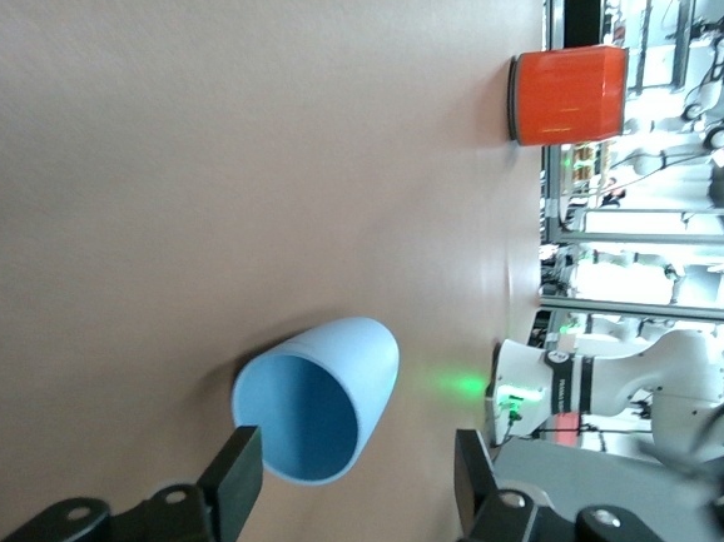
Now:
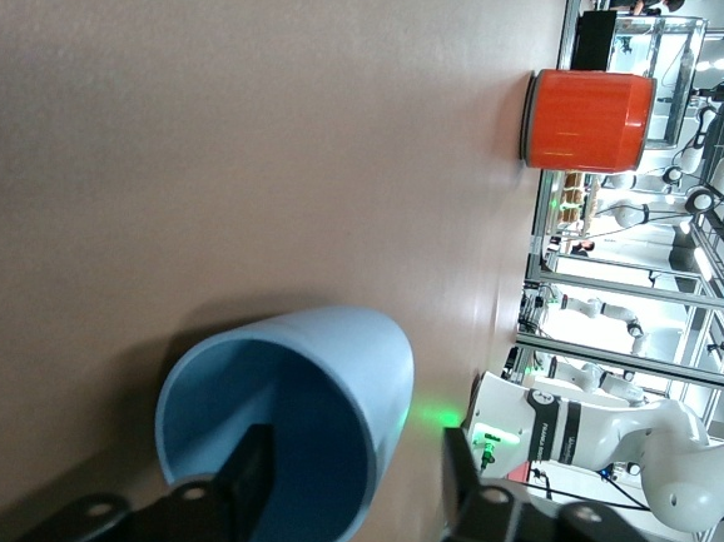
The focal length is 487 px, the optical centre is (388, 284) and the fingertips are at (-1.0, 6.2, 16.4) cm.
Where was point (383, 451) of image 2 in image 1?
[368, 428]
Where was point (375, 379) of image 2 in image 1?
[363, 376]
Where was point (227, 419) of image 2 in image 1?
[276, 407]
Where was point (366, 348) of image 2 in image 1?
[356, 352]
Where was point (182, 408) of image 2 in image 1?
[249, 403]
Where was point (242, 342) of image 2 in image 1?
[276, 357]
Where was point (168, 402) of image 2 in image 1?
[239, 401]
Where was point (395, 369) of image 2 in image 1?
[379, 366]
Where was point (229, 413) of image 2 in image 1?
[277, 403]
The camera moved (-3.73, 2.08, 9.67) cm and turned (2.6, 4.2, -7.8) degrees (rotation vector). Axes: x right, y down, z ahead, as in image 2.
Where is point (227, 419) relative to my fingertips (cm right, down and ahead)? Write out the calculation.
In image 1: (276, 407)
Lens distortion: small, but there's too little parallax to triangulate reliably
Depth ≈ 18.7 cm
Right of the camera = (x − centre x) × depth ÷ focal length = (227 − 388) × 18.7 ÷ 487 = -6.2 cm
Down from the camera = (y − centre y) × depth ÷ focal length = (419 − 284) × 18.7 ÷ 487 = 5.2 cm
Offset = (right, down, depth) − fingertips = (-6.2, 5.2, 18.7) − (-1.0, 6.2, 16.4) = (-5.2, -1.0, 2.3) cm
Would closing now pinch that exact spot? no
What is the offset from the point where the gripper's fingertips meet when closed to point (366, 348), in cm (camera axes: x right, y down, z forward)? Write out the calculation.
In image 1: (356, 352)
Lens distortion: small
Corrected for the turn = (356, 352) rotated by (-2.6, -4.2, 7.8) degrees = (309, 368)
Parallax in x = 309 − 366 = -57 px
Pixels from centre = 309 − 388 = -79 px
Depth = (focal length × move right − pixels from centre × move ahead) ÷ parallax = (487 × (-3.73) − (-79) × 9.67) ÷ (-57) = (-1816.51 − (-763.93)) ÷ (-57) = -1052.58 ÷ (-57) = 18.5 cm
Right of the camera = (x − centre x) × depth ÷ focal length = (366 − 388) × 18.5 ÷ 487 = -0.8 cm
Down from the camera = (y − centre y) × depth ÷ focal length = (348 − 284) × 18.5 ÷ 487 = 2.4 cm
Offset = (right, down, depth) − fingertips = (-0.8, 2.4, 18.5) − (-1.0, 6.2, 16.4) = (0.2, -3.8, 2.1) cm
Would closing now pinch that exact spot? no
